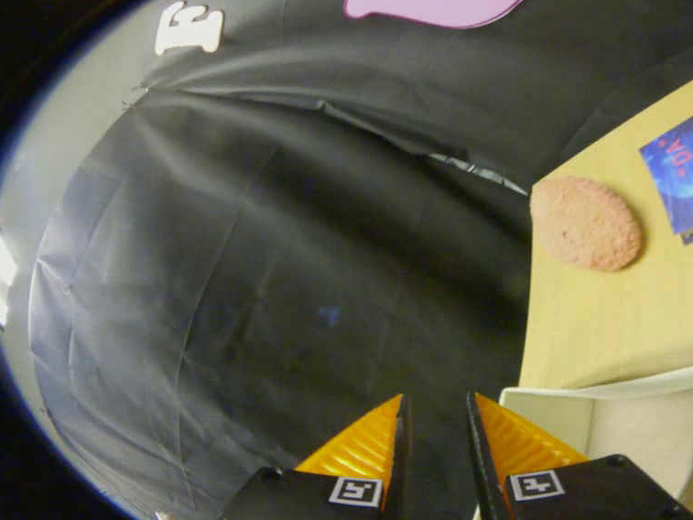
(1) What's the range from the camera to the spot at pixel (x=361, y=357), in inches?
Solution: Depth: 20.3 in.
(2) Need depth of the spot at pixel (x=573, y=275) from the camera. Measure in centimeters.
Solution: I'd estimate 36.4 cm.
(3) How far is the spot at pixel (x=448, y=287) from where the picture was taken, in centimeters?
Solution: 55.7 cm.
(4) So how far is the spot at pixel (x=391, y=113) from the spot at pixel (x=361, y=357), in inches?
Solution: That's roughly 23.3 in.
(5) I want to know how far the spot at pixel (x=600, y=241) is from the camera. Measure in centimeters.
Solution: It's roughly 24.8 cm from the lens.
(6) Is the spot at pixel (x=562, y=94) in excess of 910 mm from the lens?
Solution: no
